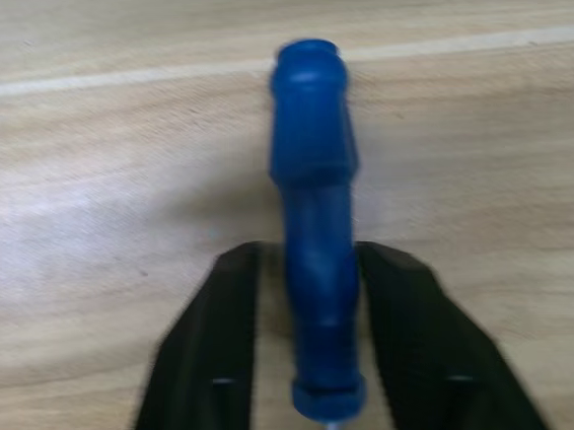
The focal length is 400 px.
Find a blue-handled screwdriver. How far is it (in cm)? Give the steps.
Pixel: (315, 279)
Edges: (310, 40), (321, 421)
Size in the image = √((321 - 310)² + (421 - 40)²) = 381 px
Actual size ≈ 8.9 cm
Depth = focal length · actual size / size in the image = 400 · 8.9 / 381 = 9.3 cm
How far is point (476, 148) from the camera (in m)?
0.110
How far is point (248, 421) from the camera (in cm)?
6.9
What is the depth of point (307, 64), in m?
0.091
